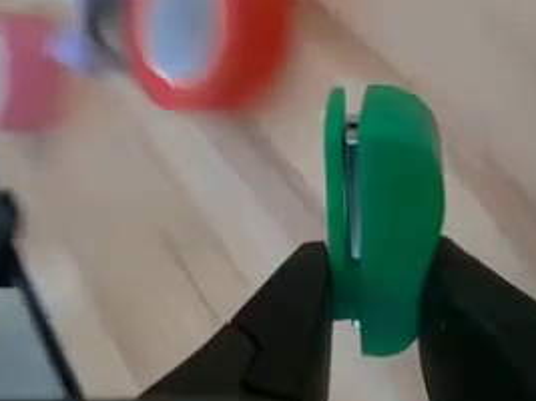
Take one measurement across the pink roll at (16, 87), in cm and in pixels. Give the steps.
Physical size ≈ 5.9 cm
Edge pixels: (16, 15), (16, 131)
Apparent size = 131 - 15 = 116 px
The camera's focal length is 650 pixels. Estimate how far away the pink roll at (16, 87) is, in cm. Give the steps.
Depth = focal length * physical size / apparent size = 650 * 5.9 / 116 = 33.1 cm
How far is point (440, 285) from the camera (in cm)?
8.7
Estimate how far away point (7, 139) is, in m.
0.378
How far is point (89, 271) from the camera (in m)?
0.314
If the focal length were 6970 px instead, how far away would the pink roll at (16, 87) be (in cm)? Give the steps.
Depth = focal length * physical size / apparent size = 6970 * 5.9 / 116 = 354.5 cm
